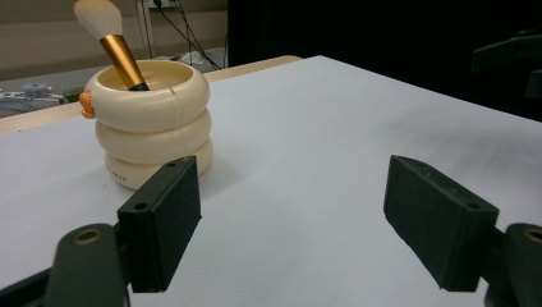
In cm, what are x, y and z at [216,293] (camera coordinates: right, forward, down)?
(-3.7, 18.7, 9.5)

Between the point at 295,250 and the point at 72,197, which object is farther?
the point at 72,197

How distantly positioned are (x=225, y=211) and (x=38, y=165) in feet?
0.67

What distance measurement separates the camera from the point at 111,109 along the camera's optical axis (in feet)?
0.69

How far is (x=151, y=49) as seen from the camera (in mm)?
1631

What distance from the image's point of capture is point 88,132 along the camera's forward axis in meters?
0.34

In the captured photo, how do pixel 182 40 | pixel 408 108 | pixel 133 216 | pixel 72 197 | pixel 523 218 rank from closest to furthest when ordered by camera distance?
pixel 133 216
pixel 72 197
pixel 523 218
pixel 408 108
pixel 182 40

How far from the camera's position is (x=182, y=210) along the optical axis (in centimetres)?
8.1

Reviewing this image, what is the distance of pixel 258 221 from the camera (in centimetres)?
24.2

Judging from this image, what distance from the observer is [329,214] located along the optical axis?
0.26m

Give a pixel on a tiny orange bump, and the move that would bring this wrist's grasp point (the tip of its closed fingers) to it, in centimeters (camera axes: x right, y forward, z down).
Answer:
(85, 104), offset (-15.4, 10.1, -4.6)

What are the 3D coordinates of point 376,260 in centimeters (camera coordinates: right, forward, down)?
(8.4, 22.0, 8.5)

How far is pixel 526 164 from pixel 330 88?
30.2 cm

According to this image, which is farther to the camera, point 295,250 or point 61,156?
point 61,156

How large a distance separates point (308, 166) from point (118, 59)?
213 mm

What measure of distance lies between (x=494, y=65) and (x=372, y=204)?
0.21 metres

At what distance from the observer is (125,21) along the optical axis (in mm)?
1466

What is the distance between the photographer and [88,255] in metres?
0.06
